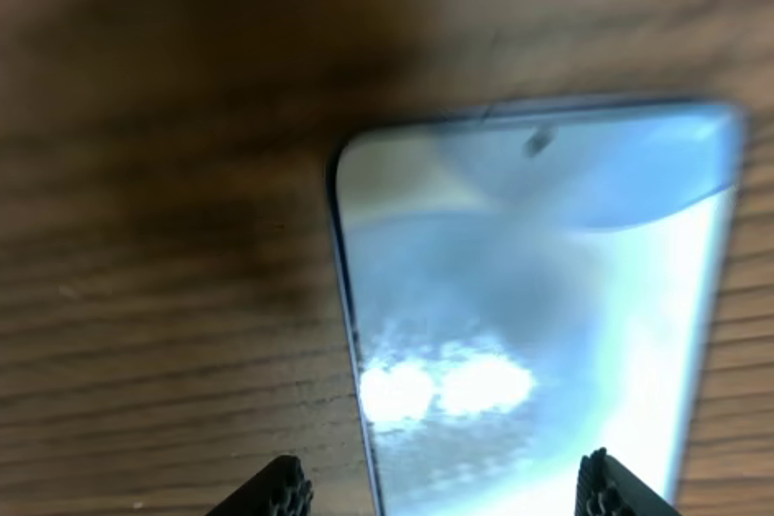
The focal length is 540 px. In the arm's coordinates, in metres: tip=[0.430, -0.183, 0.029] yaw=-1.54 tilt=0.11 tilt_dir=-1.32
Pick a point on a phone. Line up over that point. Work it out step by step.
Phone: at (531, 224)
Spot straight below the gripper: (411, 391)
Error right in the picture ≈ 0.023 m
Error up in the picture ≈ 0.039 m
Picture right, in the arm's axes = (cos(yaw), sin(yaw)) = (cos(-1.54), sin(-1.54)) = (0.031, -1.000)
Picture up, in the arm's axes = (-sin(yaw), cos(yaw)) = (1.000, 0.031)
Move = error right * picture right + error up * picture up = 0.023 * (0.031, -1.000) + 0.039 * (1.000, 0.031) = (0.040, -0.022) m
Target = tip + move = (0.430, -0.183) + (0.040, -0.022) = (0.470, -0.205) m
Length of the move = sqrt(0.040^2 + (-0.022)^2) = 0.046 m
Lined up before the move (within 0.02 m)? 0.046 >= 0.02, so no
